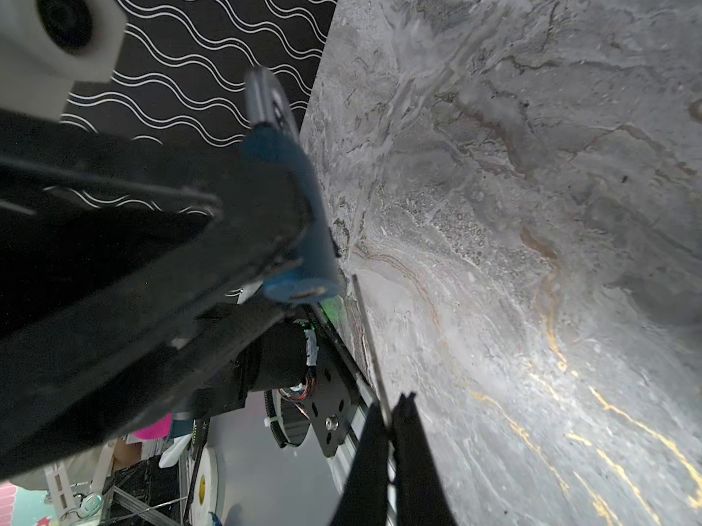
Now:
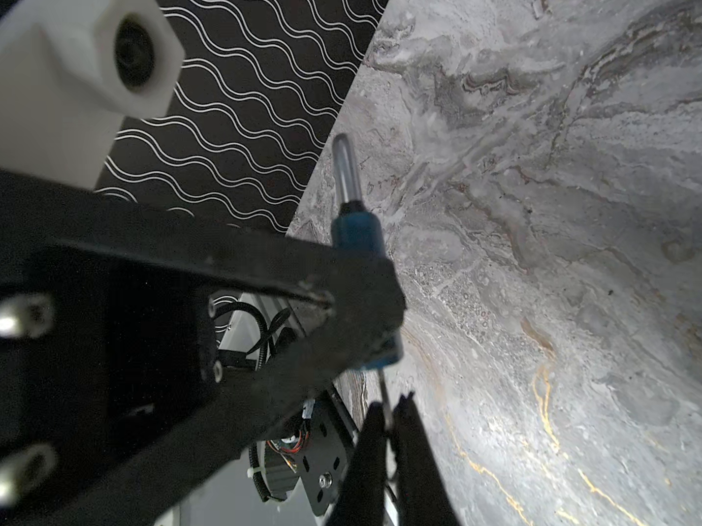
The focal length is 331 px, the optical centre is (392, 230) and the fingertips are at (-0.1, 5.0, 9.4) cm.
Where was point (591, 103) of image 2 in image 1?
out of view
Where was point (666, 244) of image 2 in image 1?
[696, 104]
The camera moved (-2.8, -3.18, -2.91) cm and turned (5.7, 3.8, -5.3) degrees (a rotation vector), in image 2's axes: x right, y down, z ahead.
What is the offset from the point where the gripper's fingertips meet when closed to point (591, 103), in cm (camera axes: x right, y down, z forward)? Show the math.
Match in image 1: out of view, so can't triangulate
Estimated depth: about 23.9 cm
Right of the camera: about 14.5 cm
Down from the camera: about -8.7 cm
From the fingertips = (right, down, depth) - fingertips = (14.5, -8.7, 23.9) - (-0.1, 5.0, 9.4) = (14.6, -13.7, 14.5) cm
Between the fingers? no
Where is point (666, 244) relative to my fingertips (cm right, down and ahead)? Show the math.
Match in image 1: (696, 104)
Lens distortion: small, but non-square pixels can throw off triangulation
Estimated depth: about 18.6 cm
Right of the camera = (x - centre x) * depth / focal length = (666 - 392) * 18.6 / 331 = 15.4 cm
Down from the camera = (y - centre y) * depth / focal length = (244 - 230) * 18.6 / 331 = 0.8 cm
From the fingertips = (right, down, depth) - fingertips = (15.4, 0.8, 18.6) - (-0.1, 5.0, 9.4) = (15.5, -4.2, 9.2) cm
Between the fingers? no
